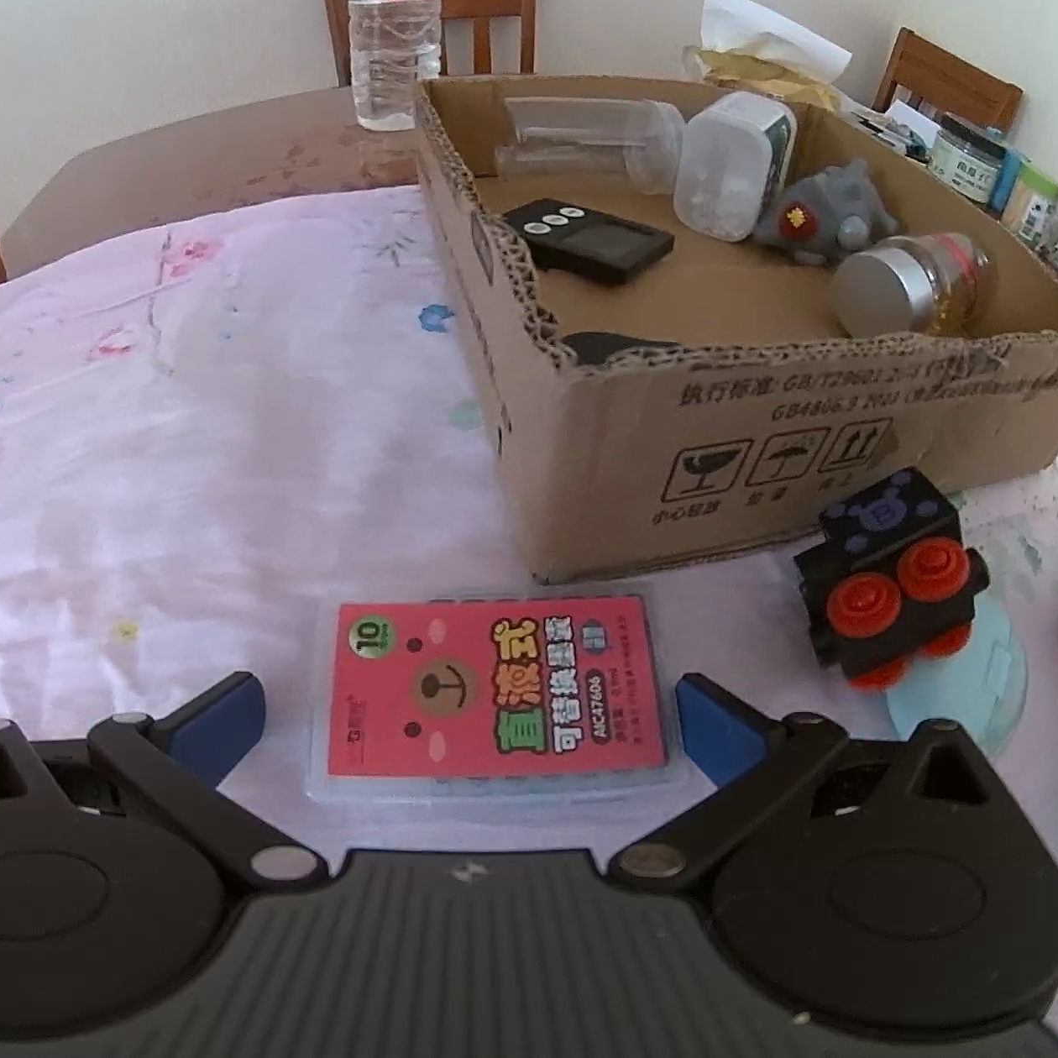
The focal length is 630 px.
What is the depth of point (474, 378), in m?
0.200
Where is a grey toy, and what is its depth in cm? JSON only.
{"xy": [832, 214], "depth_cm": 21.0}
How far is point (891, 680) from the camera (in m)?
0.132
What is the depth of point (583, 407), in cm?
11.1
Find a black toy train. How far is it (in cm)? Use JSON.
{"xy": [893, 582], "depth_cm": 12.7}
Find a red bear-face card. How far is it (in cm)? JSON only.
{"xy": [468, 688], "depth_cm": 14.4}
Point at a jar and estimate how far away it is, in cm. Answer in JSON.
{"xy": [916, 282], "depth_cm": 17.3}
